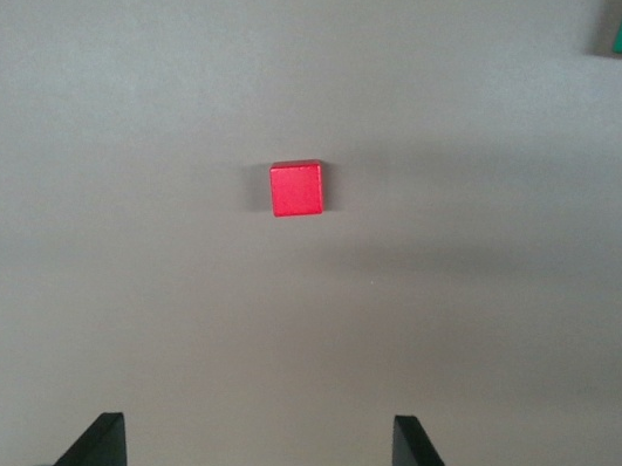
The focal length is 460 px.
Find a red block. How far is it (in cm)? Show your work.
Position in the image: (296, 179)
Edge pixels: (295, 162), (298, 214)
Span in the image = √((298 − 295)² + (214 − 162)²) = 52 px
True span ≈ 5.1 cm
Distance = focal length × true span / span in the image = 460 × 5.1 / 52 = 45.1 cm
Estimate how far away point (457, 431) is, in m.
0.597
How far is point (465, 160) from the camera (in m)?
0.482
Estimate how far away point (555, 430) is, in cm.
59.2
